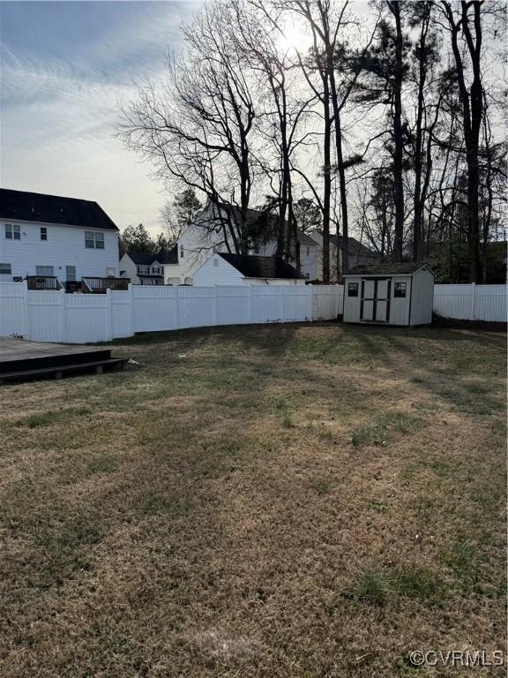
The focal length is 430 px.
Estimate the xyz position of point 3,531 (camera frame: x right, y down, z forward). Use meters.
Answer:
(-1.56, 1.20, 2.66)

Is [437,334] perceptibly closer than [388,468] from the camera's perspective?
No

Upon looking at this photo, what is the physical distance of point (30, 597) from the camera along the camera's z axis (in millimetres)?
2121

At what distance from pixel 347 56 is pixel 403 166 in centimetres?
568

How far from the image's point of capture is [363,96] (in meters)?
20.1

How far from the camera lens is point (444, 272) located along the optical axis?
71.1ft

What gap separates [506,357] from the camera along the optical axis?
9.80 meters

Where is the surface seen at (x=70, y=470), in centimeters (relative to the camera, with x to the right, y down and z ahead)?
(-152, 109, 353)

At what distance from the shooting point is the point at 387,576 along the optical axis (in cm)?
231

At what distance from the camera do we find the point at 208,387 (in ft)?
22.3

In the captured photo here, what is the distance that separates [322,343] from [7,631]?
1077 cm

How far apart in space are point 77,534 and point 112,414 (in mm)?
2621

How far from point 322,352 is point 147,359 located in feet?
14.2

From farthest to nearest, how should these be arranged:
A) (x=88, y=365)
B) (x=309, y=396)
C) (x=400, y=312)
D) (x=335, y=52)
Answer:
1. (x=335, y=52)
2. (x=400, y=312)
3. (x=88, y=365)
4. (x=309, y=396)

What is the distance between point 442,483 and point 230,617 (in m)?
2.13

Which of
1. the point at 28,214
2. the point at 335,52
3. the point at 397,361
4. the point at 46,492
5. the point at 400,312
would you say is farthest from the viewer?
the point at 28,214

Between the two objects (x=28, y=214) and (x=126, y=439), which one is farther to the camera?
(x=28, y=214)

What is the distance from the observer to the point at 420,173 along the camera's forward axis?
826 inches

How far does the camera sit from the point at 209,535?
2.65m

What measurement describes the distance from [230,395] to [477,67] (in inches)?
743

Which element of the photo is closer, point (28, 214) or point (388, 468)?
point (388, 468)

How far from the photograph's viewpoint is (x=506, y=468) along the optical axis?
3.71 meters

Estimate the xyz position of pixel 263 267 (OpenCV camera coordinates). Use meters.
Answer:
(0.49, -3.81, 22.61)
